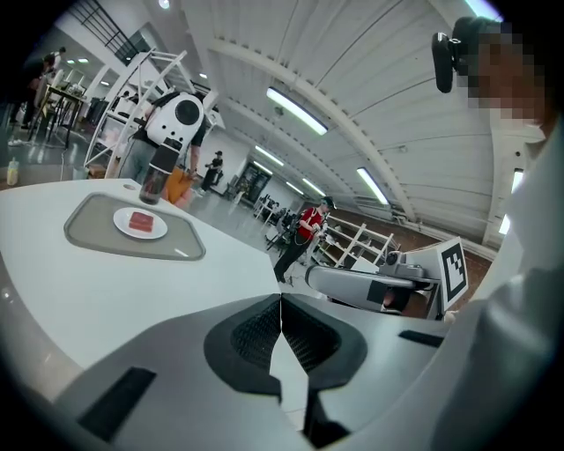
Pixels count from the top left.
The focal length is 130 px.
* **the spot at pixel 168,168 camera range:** 38 centimetres
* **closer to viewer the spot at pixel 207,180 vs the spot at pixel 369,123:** the spot at pixel 369,123
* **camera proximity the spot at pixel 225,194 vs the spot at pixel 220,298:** the spot at pixel 220,298
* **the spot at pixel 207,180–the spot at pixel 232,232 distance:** 274 centimetres
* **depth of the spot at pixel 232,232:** 290 centimetres
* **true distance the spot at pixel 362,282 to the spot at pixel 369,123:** 256 centimetres
